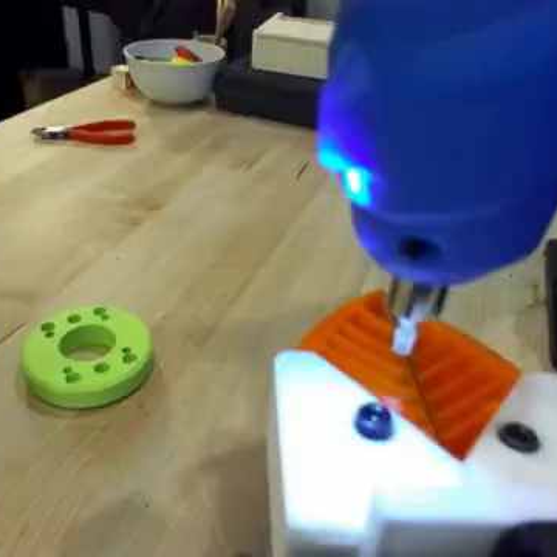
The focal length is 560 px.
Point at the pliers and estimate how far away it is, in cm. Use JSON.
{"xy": [85, 133], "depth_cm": 73.3}
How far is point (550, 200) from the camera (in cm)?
8.4
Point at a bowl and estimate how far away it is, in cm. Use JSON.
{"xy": [177, 70], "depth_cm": 80.8}
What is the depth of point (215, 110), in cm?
85.9
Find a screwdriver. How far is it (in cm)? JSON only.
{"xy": [469, 141], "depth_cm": 7.6}
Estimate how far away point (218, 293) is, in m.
0.476
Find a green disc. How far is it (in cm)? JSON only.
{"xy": [85, 351], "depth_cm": 40.4}
